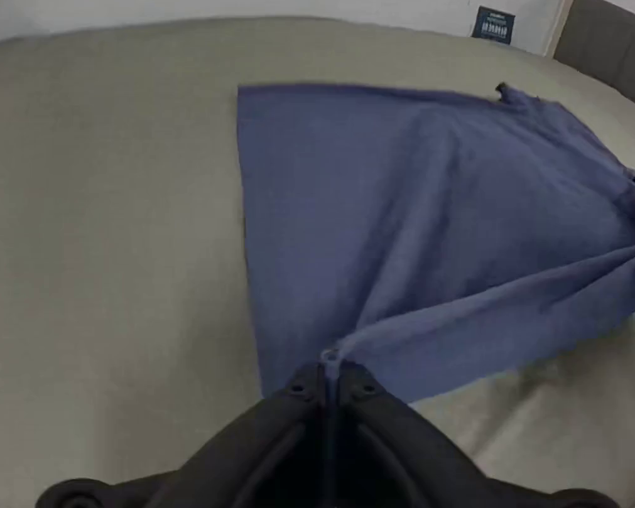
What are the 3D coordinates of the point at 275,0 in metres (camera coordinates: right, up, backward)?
(-0.130, 0.717, -0.838)

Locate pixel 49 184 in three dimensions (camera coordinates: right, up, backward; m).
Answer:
(-0.279, 0.065, -0.299)

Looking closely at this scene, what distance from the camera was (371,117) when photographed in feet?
1.333

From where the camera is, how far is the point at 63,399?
0.178 meters

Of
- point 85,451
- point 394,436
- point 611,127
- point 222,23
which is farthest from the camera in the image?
point 222,23

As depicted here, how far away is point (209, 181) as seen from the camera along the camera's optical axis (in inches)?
12.83

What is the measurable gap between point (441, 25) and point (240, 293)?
3.852 feet

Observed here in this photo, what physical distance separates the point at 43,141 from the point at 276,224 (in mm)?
335

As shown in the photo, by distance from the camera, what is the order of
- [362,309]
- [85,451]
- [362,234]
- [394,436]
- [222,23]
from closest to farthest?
1. [394,436]
2. [85,451]
3. [362,309]
4. [362,234]
5. [222,23]

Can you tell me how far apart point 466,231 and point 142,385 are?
272 mm

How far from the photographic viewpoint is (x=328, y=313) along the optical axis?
0.233 m

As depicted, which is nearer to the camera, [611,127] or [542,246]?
[542,246]

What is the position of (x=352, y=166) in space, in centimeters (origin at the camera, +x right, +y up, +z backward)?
(3.4, 8.5, -34.0)

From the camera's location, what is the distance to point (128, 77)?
0.485 m

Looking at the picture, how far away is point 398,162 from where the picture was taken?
0.348 m

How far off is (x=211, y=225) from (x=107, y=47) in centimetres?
64.3

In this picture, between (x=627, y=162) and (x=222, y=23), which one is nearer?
(x=627, y=162)

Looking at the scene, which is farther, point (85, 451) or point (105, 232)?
point (105, 232)

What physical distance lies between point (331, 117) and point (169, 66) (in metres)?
0.338

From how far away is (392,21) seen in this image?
94.4 cm

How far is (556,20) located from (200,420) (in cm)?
159.1

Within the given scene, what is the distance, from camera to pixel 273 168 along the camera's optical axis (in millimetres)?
338

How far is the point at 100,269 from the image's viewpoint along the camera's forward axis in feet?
0.804
